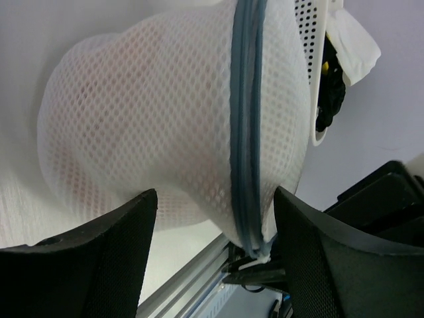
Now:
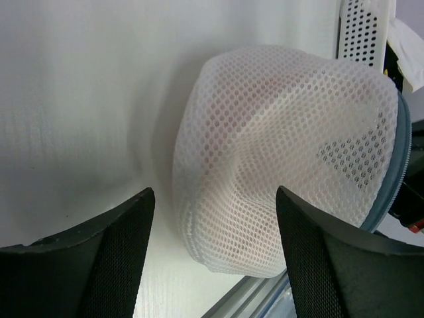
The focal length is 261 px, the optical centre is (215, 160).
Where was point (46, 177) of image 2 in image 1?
out of view
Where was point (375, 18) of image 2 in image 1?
[315, 9]
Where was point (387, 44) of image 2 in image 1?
[326, 36]
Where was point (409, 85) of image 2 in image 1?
[347, 78]
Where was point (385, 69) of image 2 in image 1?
[325, 62]
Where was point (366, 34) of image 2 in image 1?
[307, 25]
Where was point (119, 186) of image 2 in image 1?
out of view
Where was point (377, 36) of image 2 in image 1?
[316, 28]
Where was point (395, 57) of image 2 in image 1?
[334, 51]
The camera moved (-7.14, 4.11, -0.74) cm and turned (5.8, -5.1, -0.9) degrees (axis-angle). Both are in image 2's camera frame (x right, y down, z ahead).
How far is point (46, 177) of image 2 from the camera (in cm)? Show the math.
Same point in image 1: out of view, so can't triangulate
Depth by eye ≈ 11.6 cm
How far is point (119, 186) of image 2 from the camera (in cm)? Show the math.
Same point in image 1: out of view, so can't triangulate
Depth by eye ≈ 14.8 cm
